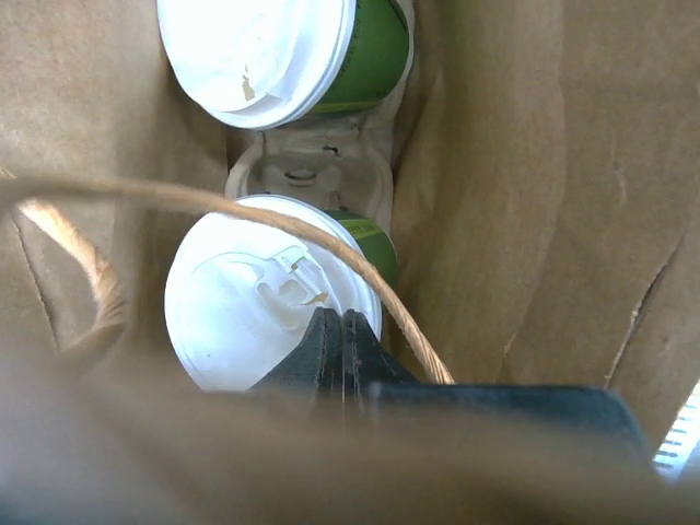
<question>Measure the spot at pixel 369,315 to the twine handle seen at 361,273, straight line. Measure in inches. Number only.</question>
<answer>0.6</answer>
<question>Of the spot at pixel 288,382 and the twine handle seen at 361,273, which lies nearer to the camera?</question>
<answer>spot at pixel 288,382</answer>
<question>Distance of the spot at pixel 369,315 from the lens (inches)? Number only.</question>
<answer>5.9</answer>
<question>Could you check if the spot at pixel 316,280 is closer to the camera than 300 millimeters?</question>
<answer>Yes</answer>
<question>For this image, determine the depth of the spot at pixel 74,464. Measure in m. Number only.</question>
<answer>0.030</answer>
